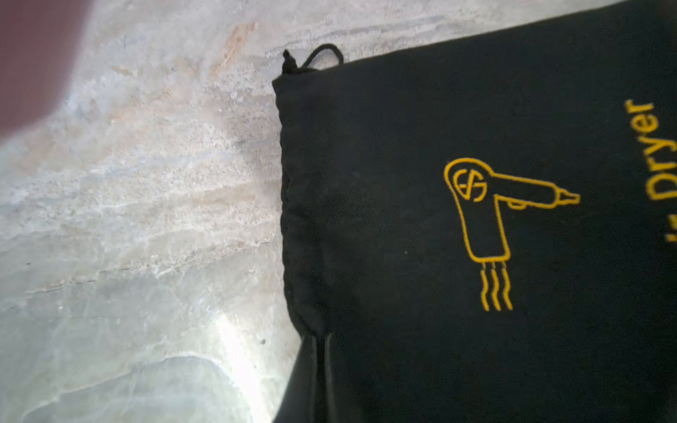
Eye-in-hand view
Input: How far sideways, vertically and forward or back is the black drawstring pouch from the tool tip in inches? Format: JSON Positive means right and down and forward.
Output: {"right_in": 3.0, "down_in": -1.2, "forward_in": 1.6}
